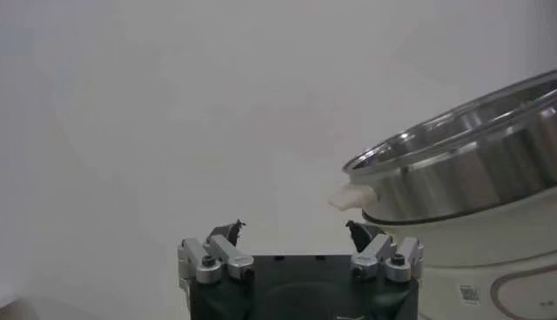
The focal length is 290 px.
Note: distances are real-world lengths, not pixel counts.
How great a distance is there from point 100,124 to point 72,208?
178 millimetres

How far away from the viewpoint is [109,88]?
0.58 meters

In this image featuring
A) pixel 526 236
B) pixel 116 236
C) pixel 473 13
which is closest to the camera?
pixel 526 236

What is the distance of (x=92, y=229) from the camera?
0.58 meters

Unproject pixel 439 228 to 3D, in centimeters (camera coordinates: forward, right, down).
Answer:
(26.9, 15.1, 6.3)

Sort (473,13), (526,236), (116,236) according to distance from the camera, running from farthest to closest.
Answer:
(473,13)
(116,236)
(526,236)

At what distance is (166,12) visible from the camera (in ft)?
1.96

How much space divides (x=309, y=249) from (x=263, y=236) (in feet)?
0.36

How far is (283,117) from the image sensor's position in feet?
2.11

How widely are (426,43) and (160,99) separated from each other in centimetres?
64.8

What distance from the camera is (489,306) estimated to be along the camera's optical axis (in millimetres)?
273

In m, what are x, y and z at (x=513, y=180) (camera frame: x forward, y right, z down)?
(0.233, 0.192, 0.016)

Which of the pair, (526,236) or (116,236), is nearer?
(526,236)

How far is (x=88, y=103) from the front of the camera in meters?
0.57

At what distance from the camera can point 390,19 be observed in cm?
69.2

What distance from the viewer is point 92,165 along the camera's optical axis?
581 mm

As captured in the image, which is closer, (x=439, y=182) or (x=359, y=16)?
(x=439, y=182)

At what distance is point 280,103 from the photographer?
0.64m

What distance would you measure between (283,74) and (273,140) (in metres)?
0.15

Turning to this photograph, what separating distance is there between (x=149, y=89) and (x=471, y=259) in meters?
0.61

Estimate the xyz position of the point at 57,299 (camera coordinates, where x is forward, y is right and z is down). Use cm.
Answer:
(57.5, -45.3, 28.1)

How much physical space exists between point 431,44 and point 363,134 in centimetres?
29.4

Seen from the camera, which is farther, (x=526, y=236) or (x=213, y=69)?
(x=213, y=69)
